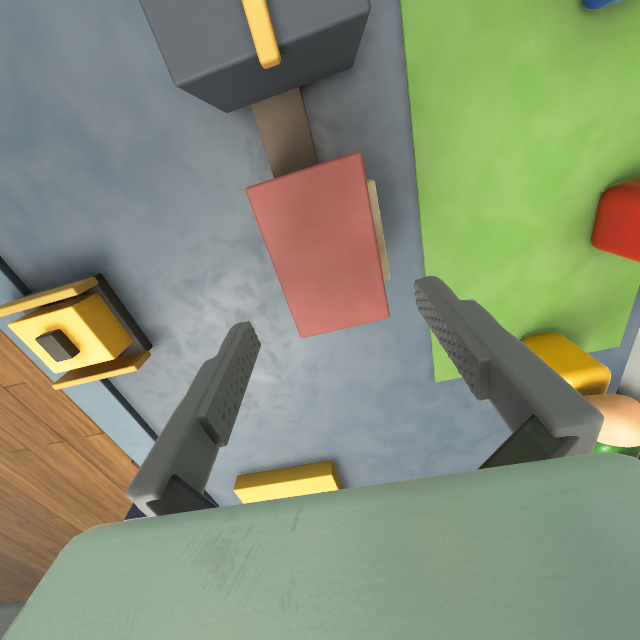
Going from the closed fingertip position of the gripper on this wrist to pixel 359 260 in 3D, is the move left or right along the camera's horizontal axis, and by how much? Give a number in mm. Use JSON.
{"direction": "right", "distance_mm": 20}

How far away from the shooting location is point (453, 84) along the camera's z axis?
20.9cm

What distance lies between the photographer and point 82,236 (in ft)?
0.889

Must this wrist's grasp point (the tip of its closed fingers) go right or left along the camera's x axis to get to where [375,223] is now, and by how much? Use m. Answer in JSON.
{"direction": "right", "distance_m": 0.032}

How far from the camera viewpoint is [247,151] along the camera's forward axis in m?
0.234

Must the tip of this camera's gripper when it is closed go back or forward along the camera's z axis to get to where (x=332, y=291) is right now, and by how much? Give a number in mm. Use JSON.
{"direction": "forward", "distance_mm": 56}

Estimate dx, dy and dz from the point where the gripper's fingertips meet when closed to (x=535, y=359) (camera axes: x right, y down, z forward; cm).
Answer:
(4.7, 1.3, -6.7)

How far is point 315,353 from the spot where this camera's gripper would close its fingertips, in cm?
21.2

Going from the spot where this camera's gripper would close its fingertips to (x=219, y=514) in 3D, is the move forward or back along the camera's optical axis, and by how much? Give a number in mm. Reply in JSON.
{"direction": "back", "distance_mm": 94}

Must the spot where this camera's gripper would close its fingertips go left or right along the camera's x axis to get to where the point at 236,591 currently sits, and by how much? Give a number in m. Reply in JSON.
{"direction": "left", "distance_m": 0.016}

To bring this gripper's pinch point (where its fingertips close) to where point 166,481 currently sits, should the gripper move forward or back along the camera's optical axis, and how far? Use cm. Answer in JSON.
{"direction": "back", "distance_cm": 6.6}

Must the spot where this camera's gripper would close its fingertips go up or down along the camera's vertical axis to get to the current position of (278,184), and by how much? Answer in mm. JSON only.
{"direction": "up", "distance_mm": 76}

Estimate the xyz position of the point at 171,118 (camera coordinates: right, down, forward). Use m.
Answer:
(-0.122, -0.165, 0.223)

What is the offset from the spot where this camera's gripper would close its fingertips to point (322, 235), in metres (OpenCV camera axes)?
(-0.005, -0.051, 0.037)

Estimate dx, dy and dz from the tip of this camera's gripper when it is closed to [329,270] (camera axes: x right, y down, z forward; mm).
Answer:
(0, -31, 48)

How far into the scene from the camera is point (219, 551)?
1.42 inches

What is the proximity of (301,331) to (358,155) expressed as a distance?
4.73 inches

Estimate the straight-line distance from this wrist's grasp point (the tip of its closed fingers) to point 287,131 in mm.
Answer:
170

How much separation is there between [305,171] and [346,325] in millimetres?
105

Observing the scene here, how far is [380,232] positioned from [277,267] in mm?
77
